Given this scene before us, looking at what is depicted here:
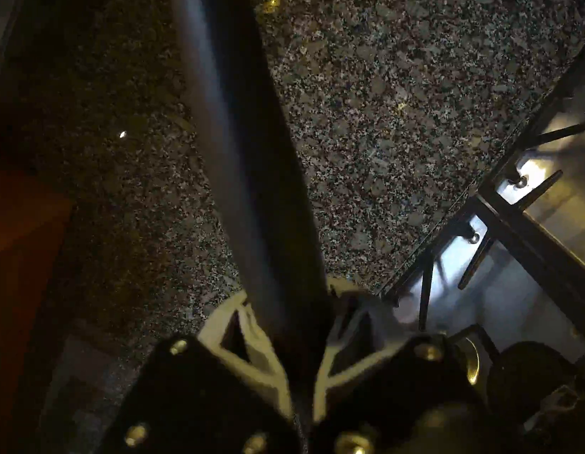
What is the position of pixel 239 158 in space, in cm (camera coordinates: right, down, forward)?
(-1.2, -1.5, 7.5)

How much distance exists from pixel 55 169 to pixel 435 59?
1.759 ft

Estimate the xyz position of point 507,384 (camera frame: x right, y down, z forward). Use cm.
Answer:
(8.3, 6.3, 12.7)

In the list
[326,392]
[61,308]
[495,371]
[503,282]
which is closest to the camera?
[326,392]

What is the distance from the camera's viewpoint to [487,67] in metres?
0.386

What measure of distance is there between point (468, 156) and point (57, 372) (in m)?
0.833

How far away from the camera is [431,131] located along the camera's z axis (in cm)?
42.4

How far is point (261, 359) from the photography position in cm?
8.5

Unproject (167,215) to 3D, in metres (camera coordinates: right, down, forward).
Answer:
(-0.179, -0.014, 0.491)

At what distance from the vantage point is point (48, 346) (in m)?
0.625

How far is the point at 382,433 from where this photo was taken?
6.0 centimetres

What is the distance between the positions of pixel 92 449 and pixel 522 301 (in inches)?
37.85

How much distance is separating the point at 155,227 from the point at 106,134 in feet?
0.479

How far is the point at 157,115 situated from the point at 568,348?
483 millimetres

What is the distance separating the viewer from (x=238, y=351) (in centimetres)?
9.0

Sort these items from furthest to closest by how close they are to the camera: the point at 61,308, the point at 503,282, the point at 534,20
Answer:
1. the point at 61,308
2. the point at 534,20
3. the point at 503,282

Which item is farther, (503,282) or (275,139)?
(503,282)

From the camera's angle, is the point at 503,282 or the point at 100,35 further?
the point at 100,35

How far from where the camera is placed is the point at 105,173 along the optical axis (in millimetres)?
466

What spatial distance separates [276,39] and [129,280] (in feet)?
1.378

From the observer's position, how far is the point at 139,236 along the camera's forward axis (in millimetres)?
508

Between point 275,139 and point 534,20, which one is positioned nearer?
point 275,139

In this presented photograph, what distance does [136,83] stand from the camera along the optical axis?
41.2cm
